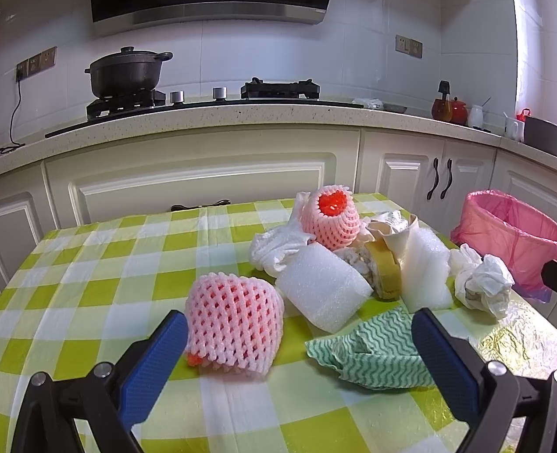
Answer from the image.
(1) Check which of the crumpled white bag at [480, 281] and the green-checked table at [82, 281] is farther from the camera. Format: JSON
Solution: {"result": "green-checked table"}
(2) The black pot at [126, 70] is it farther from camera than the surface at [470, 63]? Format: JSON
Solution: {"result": false}
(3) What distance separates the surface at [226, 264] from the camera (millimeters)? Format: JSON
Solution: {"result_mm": 363}
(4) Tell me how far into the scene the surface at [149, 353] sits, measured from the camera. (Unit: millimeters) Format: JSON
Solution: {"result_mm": 80}
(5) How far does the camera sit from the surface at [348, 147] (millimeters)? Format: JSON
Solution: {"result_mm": 594}
